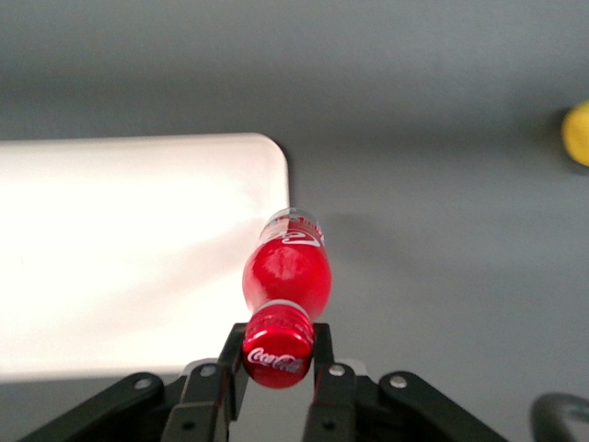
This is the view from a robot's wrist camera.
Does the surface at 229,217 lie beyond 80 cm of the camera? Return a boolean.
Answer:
False
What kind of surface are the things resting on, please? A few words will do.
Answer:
A plain grey surface
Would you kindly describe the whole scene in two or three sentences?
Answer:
A black robotic gripper at the bottom of the view is positioned around a red bottle with a Coca-Cola label on its cap. A pale, rounded rectangular tray lies to the left on a plain grey surface. Part of a yellow object is visible at the right edge.
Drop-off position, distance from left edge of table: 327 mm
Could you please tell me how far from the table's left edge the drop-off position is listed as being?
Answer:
327 mm
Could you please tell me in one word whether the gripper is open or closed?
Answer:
Open
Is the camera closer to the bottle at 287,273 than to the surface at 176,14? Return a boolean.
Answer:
True
